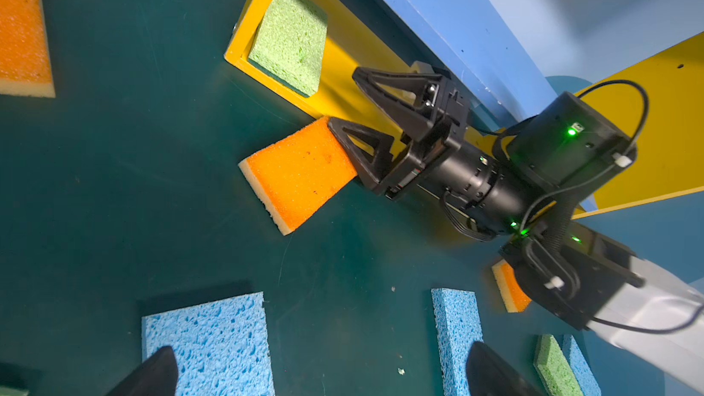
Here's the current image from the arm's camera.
The small orange sponge at x=300, y=169 and the green sponge at x=289, y=44 differ in distance from the gripper's fingertips, and the farther object is the green sponge.
Pushing the green sponge at x=289, y=44 to the blue sponge at x=215, y=333 moves it, in depth from the camera, closer
From the camera's view, the blue sponge at x=215, y=333 is located, with respect to the hand, on the left.
Sliding the blue sponge at x=215, y=333 over to the green sponge at x=289, y=44 would move it in the image in this vertical direction: up.
